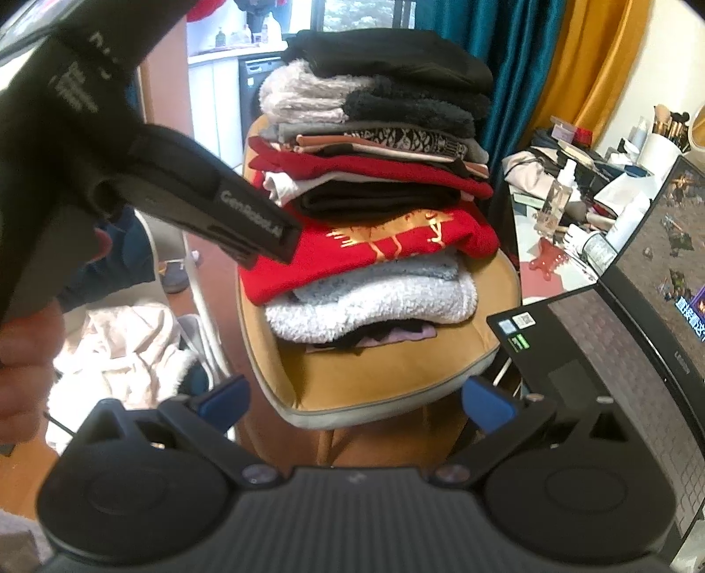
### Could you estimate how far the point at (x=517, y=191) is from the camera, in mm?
Close to 613 mm.

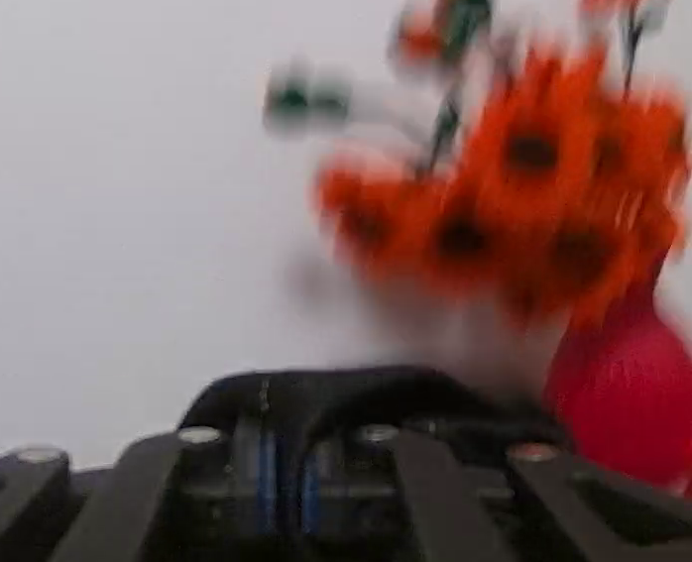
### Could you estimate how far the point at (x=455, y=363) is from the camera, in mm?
Close to 458 mm.

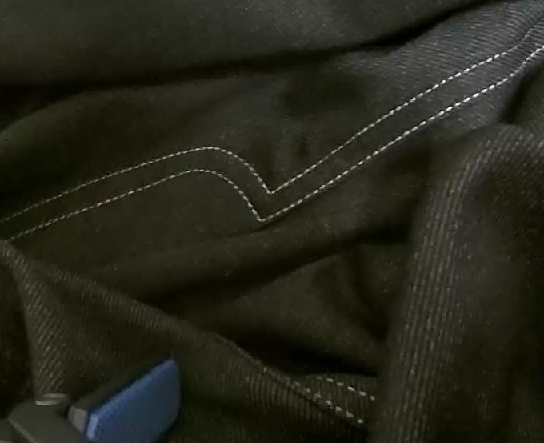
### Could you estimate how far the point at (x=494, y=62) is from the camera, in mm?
Close to 143 mm.

